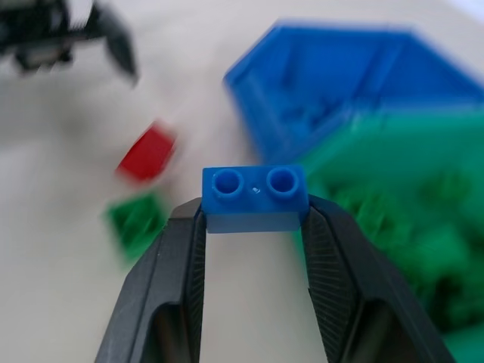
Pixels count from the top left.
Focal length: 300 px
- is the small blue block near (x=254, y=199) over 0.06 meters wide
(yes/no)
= No.
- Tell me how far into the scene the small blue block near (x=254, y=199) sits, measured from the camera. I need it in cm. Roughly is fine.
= 9
